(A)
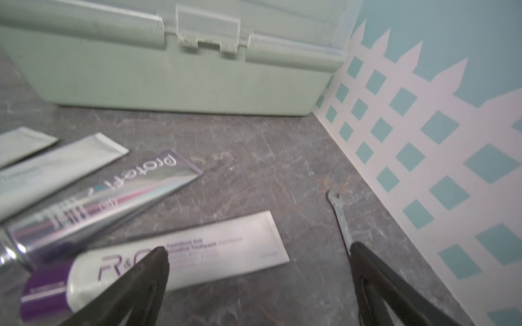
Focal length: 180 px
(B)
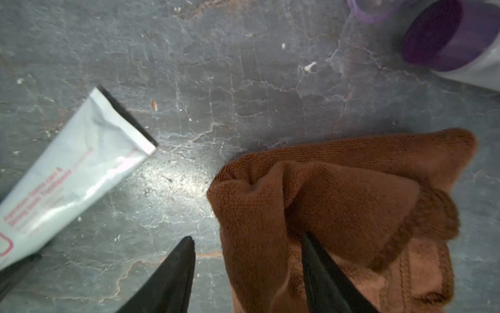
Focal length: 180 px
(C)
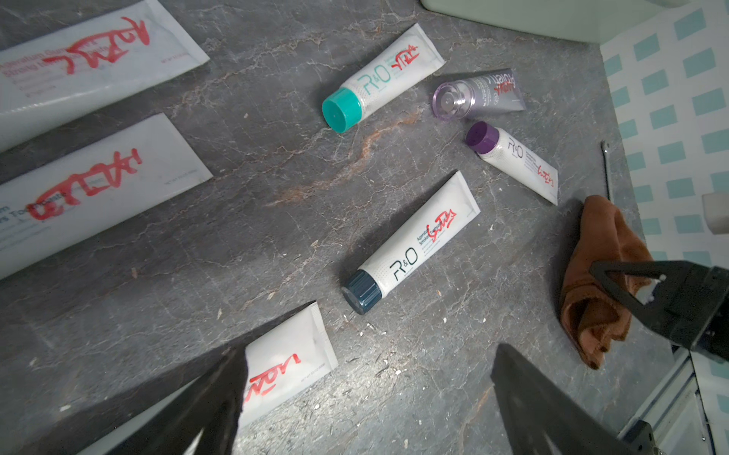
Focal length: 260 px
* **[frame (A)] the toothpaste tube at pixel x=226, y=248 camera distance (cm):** 15.0
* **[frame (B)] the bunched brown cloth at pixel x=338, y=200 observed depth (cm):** 8.6
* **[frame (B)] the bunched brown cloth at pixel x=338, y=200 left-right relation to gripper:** right
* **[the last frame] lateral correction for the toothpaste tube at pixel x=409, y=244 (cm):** 3.7 right
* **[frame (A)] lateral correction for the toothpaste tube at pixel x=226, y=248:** left
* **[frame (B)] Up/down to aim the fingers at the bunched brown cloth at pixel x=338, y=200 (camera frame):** up
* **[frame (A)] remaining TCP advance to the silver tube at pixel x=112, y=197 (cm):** 5.9
